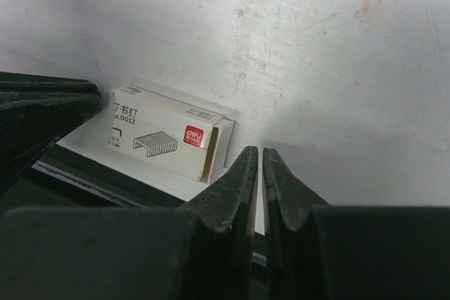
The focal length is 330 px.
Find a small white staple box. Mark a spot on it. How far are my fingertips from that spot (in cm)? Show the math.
Where the fingertips would meet: at (259, 154), depth ≈ 14.9 cm
Small white staple box: at (179, 136), depth ≈ 15.0 cm
Ahead = object depth - fingertip depth = 15.0 - 14.9 = 0.1 cm
Right of the fingertips ≈ -3.6 cm
Down from the fingertips ≈ -0.8 cm
Distance = √(ahead² + right² + down²) = √(0.1² + (-3.6)² + (-0.8)²) = 3.7 cm
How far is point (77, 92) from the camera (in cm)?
16.0
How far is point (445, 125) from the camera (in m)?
0.137
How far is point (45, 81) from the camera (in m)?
0.150
